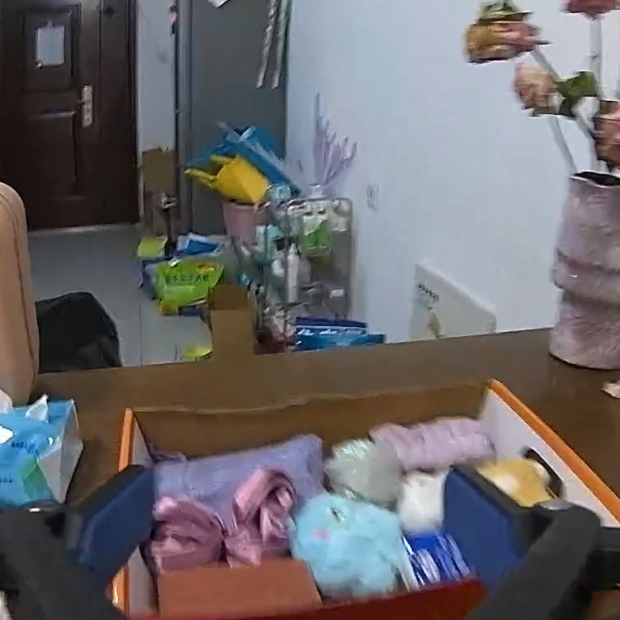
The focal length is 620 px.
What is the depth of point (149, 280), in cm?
314.1
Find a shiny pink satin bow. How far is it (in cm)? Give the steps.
Pixel: (190, 538)
Endpoints: (150, 547), (292, 507)
Size in the image = √((292 − 150)² + (547 − 507)²) = 148 px
Actual size ≈ 9.9 cm
Distance from the camera = focal length × actual size / size in the image = 620 × 9.9 / 148 = 41.5 cm
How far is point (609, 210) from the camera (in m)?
0.65
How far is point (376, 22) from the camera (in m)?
1.84
